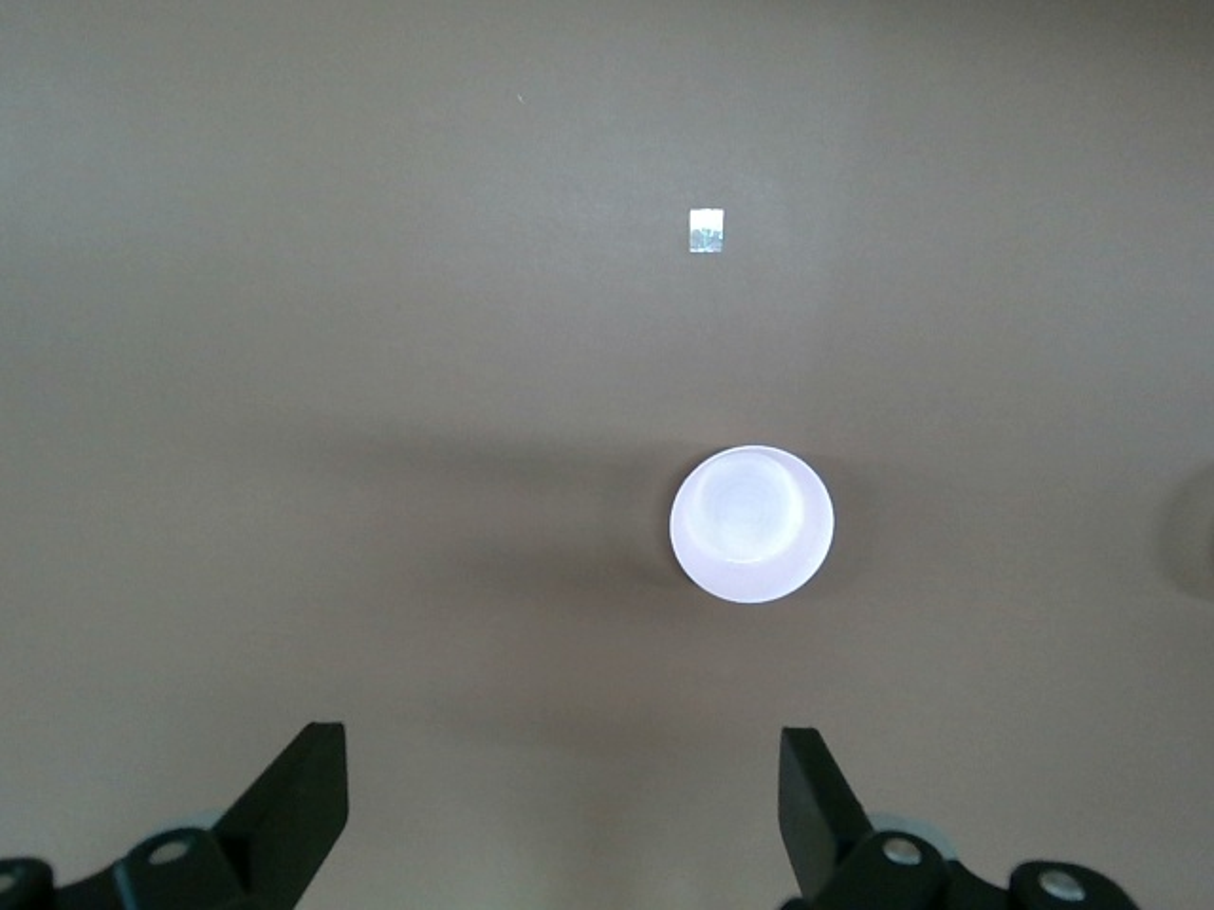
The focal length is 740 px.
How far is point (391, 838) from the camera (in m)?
0.66
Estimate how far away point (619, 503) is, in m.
0.58
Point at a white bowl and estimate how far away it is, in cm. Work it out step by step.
Position in the image: (752, 516)
Opposite edges: (670, 524), (833, 524)
Size in pixels = 833 - 670 = 163 px
Real size ≈ 12.6 cm
Depth = focal length · real size / size in pixels = 740 · 12.6 / 163 = 57.2 cm
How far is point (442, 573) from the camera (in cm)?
59.9
